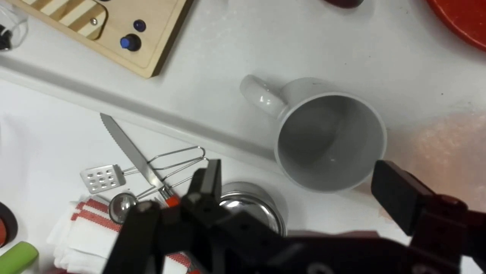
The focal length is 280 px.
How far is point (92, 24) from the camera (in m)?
0.250
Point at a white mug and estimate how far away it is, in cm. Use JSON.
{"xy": [329, 147], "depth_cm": 29.0}
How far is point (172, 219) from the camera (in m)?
0.112
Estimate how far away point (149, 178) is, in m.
0.327
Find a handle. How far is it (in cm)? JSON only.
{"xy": [259, 95], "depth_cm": 22.2}
